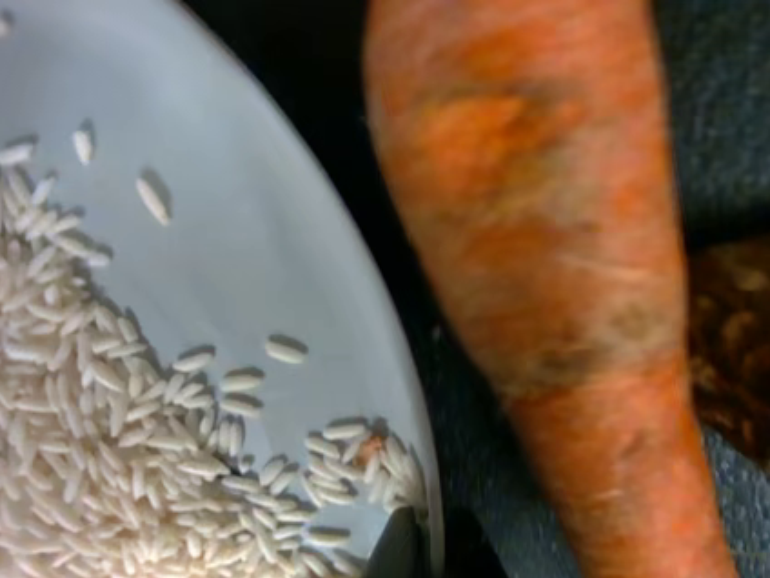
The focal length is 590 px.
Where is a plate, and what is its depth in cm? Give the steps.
Pixel: (255, 271)
Edges: (127, 306), (297, 137)
Size in pixels = √((297 − 127)² + (306 − 137)²) = 240 px
Physical size ≈ 3.7 cm
Depth = focal length × physical size / size in pixels = 590 × 3.7 / 240 = 9.1 cm
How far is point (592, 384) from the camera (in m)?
0.065
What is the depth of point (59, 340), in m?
0.090
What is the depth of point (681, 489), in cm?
7.2
